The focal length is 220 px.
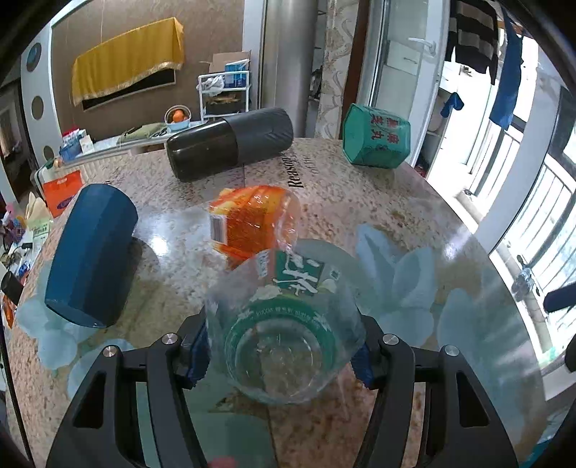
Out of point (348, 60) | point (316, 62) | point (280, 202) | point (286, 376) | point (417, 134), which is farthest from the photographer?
point (316, 62)

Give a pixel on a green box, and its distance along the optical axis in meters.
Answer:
(374,136), 0.286 meters

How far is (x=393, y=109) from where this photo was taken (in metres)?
1.184

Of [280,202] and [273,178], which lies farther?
[273,178]

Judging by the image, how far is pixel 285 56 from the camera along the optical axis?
1015mm

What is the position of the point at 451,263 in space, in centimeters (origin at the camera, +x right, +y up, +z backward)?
(20.0, -2.9, -20.6)

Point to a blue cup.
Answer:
[90,255]

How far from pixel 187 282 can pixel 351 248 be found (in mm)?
157

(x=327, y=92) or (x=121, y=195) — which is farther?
(x=327, y=92)

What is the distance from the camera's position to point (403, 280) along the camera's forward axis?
188 millimetres

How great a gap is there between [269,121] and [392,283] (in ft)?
0.855

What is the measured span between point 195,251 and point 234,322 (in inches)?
5.82

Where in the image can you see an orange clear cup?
(252, 222)

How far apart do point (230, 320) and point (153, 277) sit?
5.70 inches

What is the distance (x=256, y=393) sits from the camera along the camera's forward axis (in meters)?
0.062

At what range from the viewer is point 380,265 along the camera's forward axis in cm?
20.0

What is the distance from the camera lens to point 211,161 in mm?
264

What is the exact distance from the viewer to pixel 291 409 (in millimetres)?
111

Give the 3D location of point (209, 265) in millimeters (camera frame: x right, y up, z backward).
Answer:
(-66, -23, -188)

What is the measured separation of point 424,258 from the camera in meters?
0.208

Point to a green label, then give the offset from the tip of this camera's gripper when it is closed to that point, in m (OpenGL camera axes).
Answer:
(298,273), offset (0.006, 0.022, 0.050)

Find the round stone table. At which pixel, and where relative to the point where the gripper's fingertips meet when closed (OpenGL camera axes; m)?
(413, 201), offset (0.196, 0.092, -0.156)

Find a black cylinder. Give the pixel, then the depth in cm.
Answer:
(230, 144), 26.4 cm
